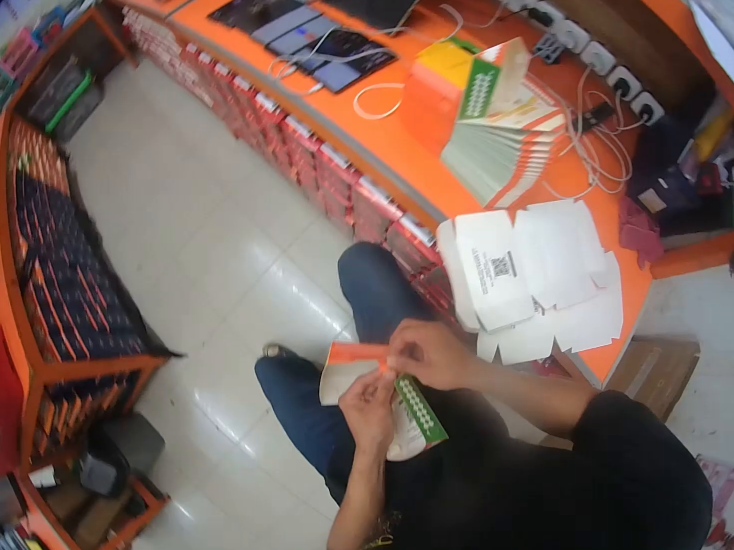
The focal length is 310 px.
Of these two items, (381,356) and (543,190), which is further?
(543,190)

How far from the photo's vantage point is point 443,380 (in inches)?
13.48

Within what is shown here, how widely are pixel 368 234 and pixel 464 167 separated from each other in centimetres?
41.9

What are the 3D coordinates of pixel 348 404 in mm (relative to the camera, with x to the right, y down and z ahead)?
(-28, 182, 405)

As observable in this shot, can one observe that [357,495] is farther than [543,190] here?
No

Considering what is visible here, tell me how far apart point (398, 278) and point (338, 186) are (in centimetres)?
26.6

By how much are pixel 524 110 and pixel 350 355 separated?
410mm

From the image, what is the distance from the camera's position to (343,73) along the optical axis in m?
0.487

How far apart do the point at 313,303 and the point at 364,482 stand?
37.02 inches

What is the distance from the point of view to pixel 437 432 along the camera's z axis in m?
0.343

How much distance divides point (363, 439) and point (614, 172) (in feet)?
2.326

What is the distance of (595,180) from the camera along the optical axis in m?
0.475

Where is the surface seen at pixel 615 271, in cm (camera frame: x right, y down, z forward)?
(47.0, -0.8, 44.1)

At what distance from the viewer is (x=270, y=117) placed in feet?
2.168

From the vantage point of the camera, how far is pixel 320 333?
4.107 feet

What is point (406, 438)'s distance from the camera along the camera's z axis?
41.6 centimetres

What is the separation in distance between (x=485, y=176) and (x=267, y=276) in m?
1.091

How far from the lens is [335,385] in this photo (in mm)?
459

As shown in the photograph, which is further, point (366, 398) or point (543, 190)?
point (543, 190)

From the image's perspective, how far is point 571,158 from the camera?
0.476 metres

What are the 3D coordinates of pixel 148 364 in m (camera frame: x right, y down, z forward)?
(-0.969, 0.384, 1.058)
